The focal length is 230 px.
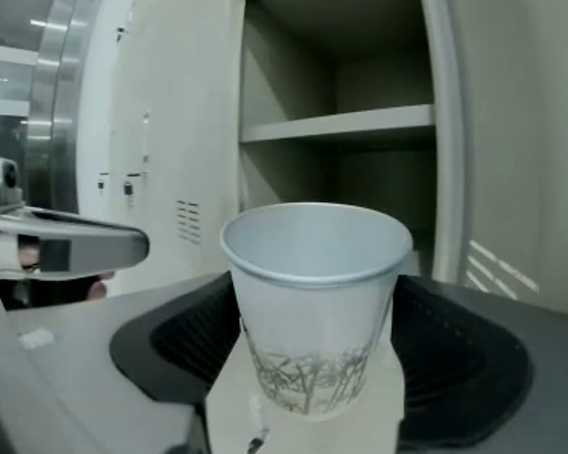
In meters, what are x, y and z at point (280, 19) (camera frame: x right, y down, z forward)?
(-0.018, -0.343, 0.290)

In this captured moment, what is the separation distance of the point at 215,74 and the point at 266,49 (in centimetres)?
11.5

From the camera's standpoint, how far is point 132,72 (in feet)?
1.462

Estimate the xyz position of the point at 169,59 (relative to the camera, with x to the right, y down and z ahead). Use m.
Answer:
(-0.215, -0.280, 0.324)

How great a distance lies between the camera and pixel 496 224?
3.67 inches

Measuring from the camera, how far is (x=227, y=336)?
89 mm

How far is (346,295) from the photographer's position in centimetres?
5.9

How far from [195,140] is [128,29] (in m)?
0.599

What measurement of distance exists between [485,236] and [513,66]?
9.3cm

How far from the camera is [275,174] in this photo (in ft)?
1.281

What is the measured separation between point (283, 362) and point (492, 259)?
116 mm

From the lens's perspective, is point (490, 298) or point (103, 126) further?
point (103, 126)

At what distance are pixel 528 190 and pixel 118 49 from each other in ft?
3.103

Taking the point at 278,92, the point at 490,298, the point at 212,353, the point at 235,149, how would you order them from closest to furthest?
1. the point at 490,298
2. the point at 212,353
3. the point at 235,149
4. the point at 278,92

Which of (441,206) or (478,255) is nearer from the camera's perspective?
(478,255)

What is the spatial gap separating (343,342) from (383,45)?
52.9 centimetres

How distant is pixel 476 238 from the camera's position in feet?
0.387

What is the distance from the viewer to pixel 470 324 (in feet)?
0.151

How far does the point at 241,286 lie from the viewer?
7.1 centimetres

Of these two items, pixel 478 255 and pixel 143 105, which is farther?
pixel 143 105

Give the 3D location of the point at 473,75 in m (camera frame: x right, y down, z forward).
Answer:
(0.113, -0.084, 0.090)

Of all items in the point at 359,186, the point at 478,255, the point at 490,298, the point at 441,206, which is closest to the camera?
the point at 490,298

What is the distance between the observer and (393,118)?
191mm
